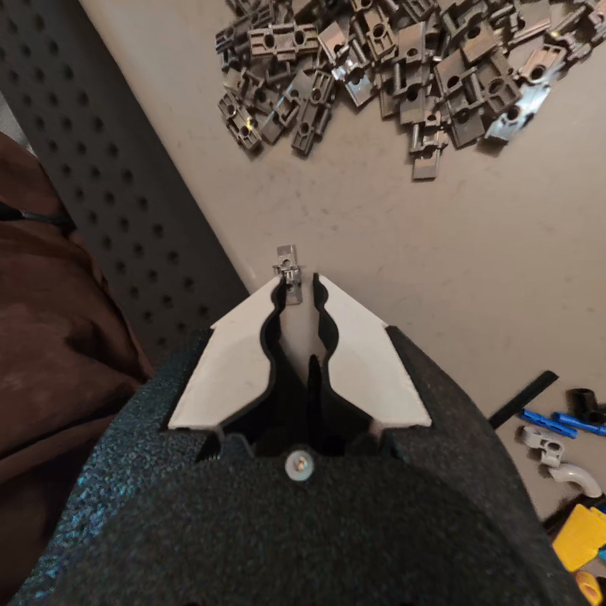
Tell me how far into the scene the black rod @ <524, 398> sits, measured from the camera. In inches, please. 5.2 inches
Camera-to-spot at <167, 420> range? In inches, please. 2.5 inches
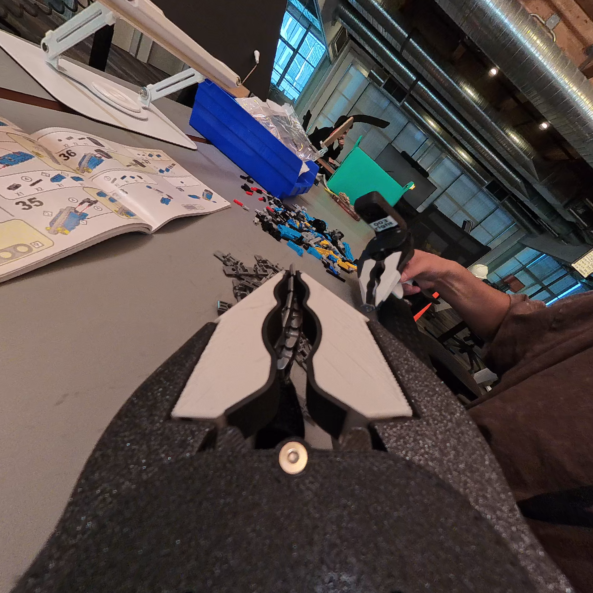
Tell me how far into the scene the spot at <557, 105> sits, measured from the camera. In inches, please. 105.5 inches
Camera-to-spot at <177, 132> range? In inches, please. 18.5 inches
